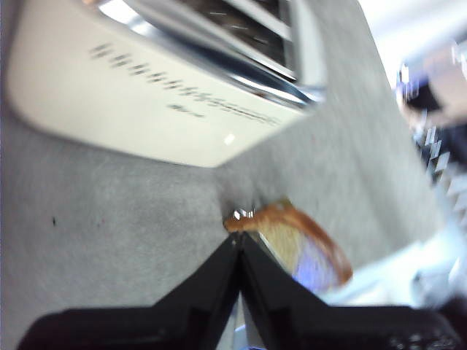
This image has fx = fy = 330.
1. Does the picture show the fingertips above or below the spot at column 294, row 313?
Above.
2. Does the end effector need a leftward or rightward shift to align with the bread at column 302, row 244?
Right.
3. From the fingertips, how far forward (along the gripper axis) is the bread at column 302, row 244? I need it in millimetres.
247 mm.
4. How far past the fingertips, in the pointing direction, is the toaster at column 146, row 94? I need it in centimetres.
15.0 cm.
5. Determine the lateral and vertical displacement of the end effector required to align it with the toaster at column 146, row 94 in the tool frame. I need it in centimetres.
Left by 7.1 cm, up by 4.1 cm.
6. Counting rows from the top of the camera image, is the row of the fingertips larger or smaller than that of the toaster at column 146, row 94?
Larger.
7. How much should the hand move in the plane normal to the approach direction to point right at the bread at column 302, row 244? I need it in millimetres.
Right by 77 mm, down by 151 mm.
